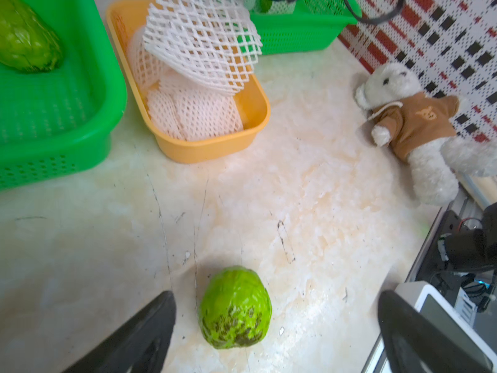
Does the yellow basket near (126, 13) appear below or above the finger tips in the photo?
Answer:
above
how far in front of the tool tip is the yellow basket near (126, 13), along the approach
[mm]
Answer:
303
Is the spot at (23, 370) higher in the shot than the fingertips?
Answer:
no
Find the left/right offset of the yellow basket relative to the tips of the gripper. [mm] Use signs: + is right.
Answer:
-211
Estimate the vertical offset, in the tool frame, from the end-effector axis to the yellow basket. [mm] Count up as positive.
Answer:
156
